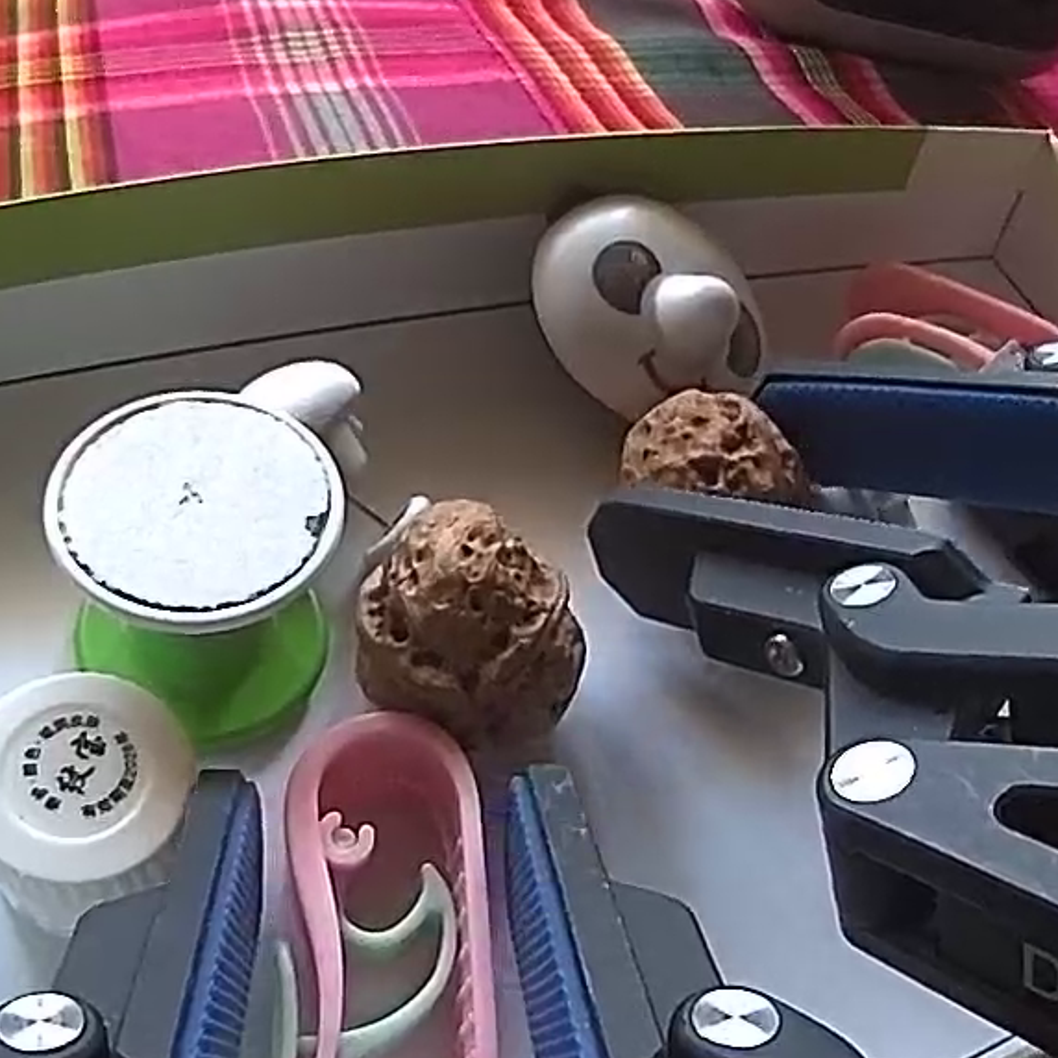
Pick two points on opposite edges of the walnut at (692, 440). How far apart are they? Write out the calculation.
Physical size: about 2.4 cm
Edge pixels: (628, 433), (797, 454)
Size in pixels = sqrt((797 - 628)^2 + (454 - 433)^2) = 170 px
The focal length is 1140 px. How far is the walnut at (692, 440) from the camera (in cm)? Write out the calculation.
Depth = focal length * physical size / size in pixels = 1140 * 2.4 / 170 = 16.1 cm
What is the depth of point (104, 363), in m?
0.18
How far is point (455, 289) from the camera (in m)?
0.19
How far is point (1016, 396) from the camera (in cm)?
12.9
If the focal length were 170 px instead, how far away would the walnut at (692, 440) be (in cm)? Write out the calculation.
Depth = focal length * physical size / size in pixels = 170 * 2.4 / 170 = 2.4 cm
